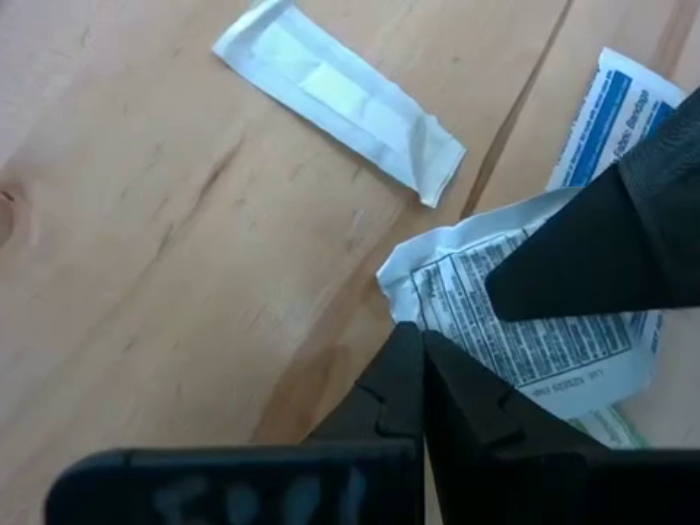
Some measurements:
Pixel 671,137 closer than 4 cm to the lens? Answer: no
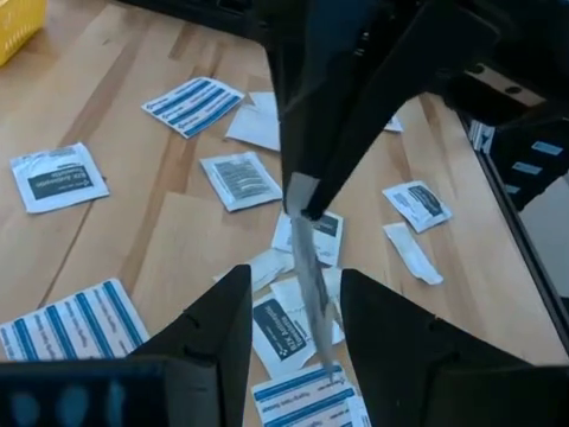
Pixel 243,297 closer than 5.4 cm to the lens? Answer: no
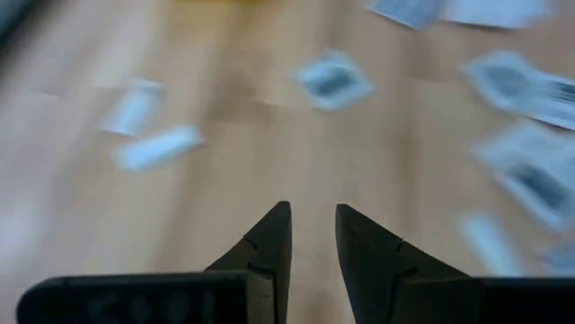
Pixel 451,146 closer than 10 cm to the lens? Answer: no
